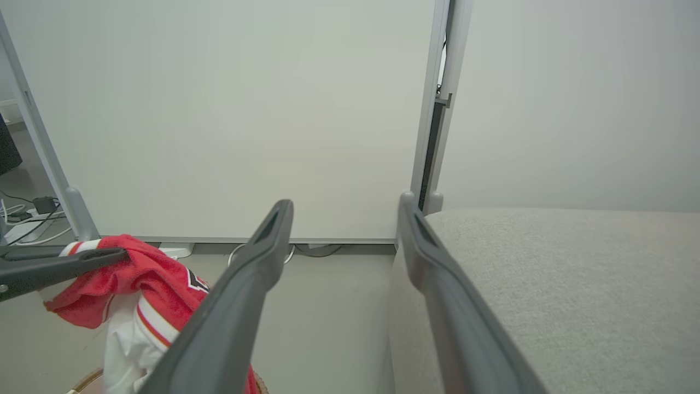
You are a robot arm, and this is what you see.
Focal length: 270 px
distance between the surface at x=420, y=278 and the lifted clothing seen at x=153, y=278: 20.7 cm.
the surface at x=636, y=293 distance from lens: 25.6 cm.
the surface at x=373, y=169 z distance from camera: 71.2 cm.
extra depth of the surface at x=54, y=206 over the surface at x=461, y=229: 64.1 cm.
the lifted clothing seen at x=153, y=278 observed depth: 19.8 cm.
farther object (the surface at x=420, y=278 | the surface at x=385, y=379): The surface at x=385, y=379.
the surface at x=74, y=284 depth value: 17.8 cm.
